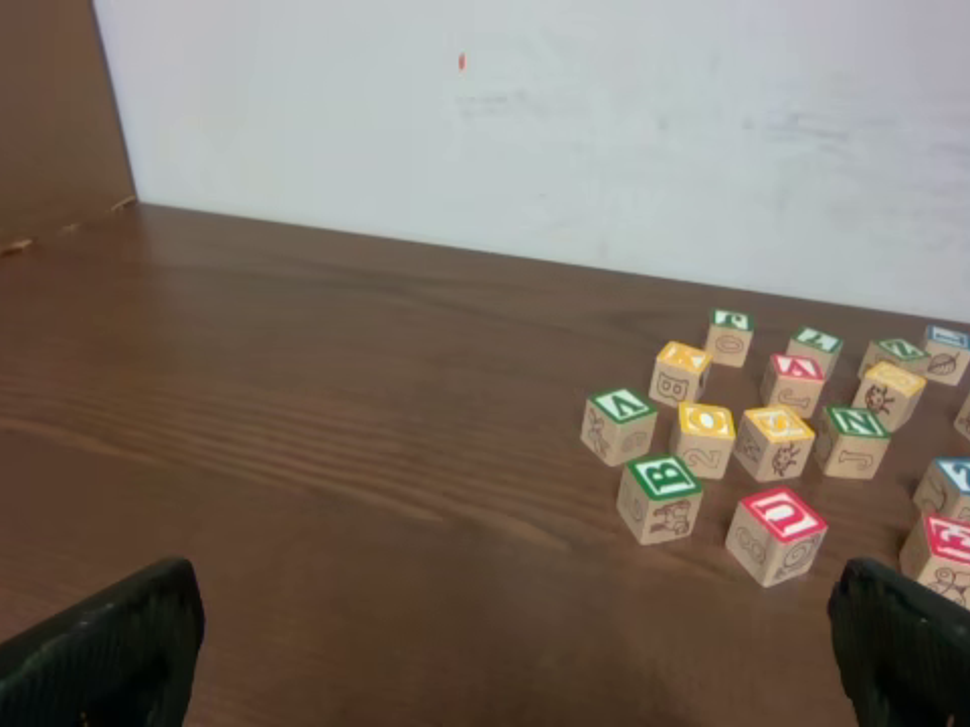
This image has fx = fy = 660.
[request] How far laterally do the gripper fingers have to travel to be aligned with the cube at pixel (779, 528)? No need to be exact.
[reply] Right: 12 cm
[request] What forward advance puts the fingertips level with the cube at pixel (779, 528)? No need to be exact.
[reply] 17 cm
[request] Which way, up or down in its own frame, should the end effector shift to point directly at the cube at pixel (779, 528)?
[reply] Down
